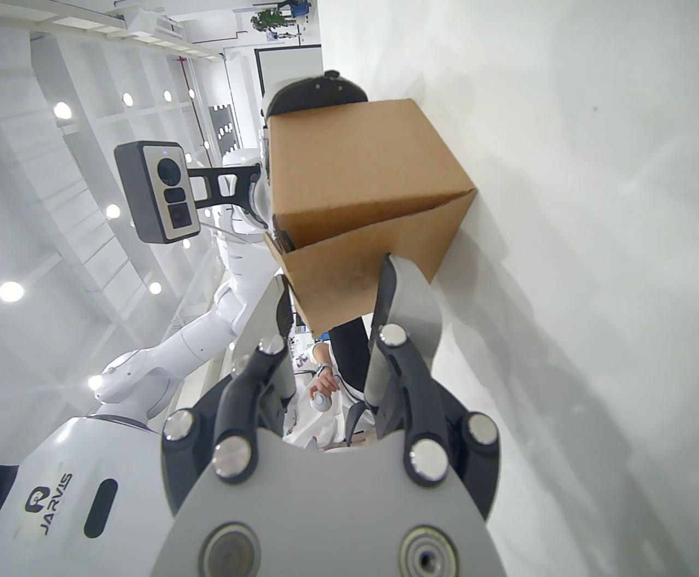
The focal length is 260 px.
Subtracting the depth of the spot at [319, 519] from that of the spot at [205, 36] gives 4.74 metres.
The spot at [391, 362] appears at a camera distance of 0.08 metres.
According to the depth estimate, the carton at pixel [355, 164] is 0.11 metres from the camera.
